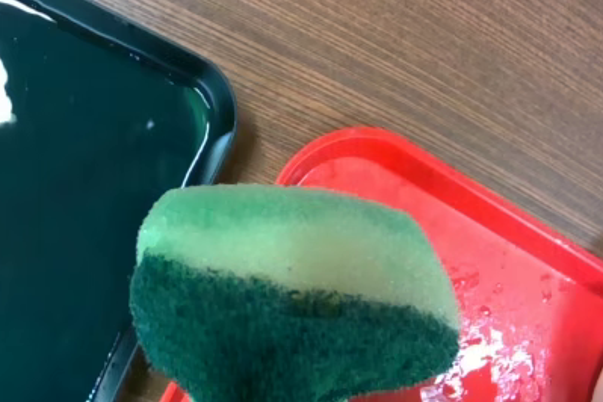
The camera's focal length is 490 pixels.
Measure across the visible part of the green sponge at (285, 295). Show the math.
Real size: about 4.0 cm
Opposite edges: (221, 186), (345, 398)
Size in the image = sqrt((345 - 221)^2 + (398 - 186)^2) = 246 px
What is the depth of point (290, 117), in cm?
24.8
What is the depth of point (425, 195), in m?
0.266
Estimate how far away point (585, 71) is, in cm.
27.4
